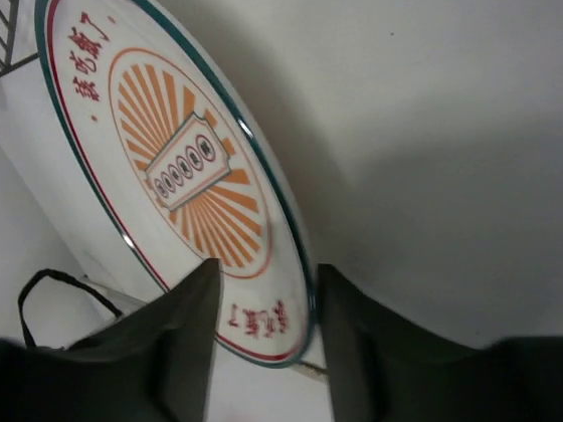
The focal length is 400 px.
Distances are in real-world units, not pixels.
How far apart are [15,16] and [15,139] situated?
28.1cm

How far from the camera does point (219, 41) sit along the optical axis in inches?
5.09

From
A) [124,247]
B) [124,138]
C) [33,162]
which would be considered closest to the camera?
[124,138]

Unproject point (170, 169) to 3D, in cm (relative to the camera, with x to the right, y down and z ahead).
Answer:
(-5.1, -1.9, 17.9)

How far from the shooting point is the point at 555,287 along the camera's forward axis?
0.305 feet

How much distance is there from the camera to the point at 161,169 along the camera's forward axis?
185mm

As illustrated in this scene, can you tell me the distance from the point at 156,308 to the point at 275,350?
96mm

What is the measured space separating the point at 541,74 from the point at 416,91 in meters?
0.025

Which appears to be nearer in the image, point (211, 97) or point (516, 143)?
point (516, 143)

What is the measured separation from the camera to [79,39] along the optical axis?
0.166 meters

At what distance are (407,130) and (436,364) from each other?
6.9 cm

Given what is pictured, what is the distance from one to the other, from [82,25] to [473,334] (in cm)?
18.2

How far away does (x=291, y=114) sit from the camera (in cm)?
12.4

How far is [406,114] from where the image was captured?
3.82 inches

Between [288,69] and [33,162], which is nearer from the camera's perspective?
[288,69]

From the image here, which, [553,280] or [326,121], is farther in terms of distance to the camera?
[326,121]

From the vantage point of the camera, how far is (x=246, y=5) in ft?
0.374

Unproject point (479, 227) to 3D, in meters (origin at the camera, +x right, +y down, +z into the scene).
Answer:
(0.049, 0.004, 0.099)

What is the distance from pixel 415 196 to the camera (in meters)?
0.108

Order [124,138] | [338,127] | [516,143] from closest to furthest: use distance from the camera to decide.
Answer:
[516,143], [338,127], [124,138]

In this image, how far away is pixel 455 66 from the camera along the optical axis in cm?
8.4

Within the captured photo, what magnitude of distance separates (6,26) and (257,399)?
0.334 m

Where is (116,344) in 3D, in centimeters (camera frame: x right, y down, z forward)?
(-3.0, 2.4, 7.1)
